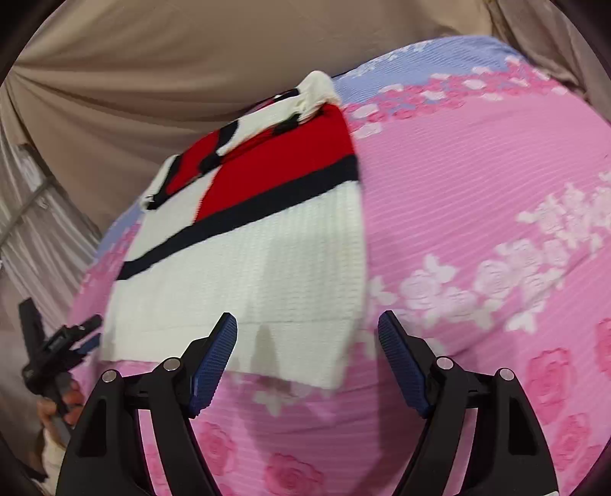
Camera distance of the pink sheet at (x=477, y=190)?
A: 13.9 cm B: 28.4 cm
=> A
In the actual world, the pink sheet at (x=477, y=190) is how far from the spot at (x=188, y=199)?
A: 55.4 cm B: 39.1 cm
=> B
Which of the spot at (x=371, y=219) and the spot at (x=373, y=174) is the camera farther from?
A: the spot at (x=371, y=219) B: the spot at (x=373, y=174)
=> B
Depth reading at the spot at (x=203, y=242)?
A: 25.7 cm B: 43.3 cm
=> A
How far are the spot at (x=373, y=174) and the spot at (x=442, y=134) from each other?
A: 5.0 cm B: 9.5 cm
=> B
Distance of the spot at (x=188, y=199) from the lens?
A: 35.7 cm B: 18.8 cm C: 67.7 cm
=> A
Find the distance between the spot at (x=126, y=130) and the spot at (x=203, y=242).
A: 59.6 cm B: 89.5 cm
=> A
